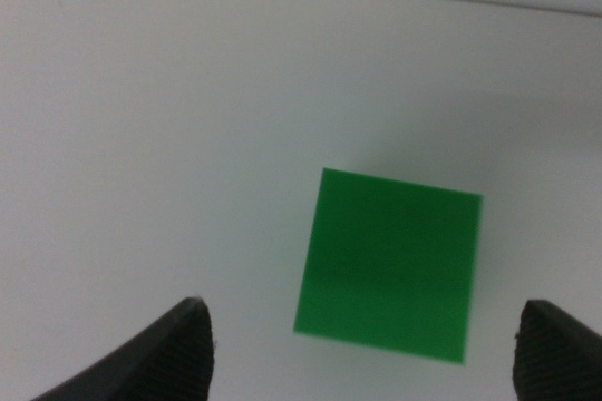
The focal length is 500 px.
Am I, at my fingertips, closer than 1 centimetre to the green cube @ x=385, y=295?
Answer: No
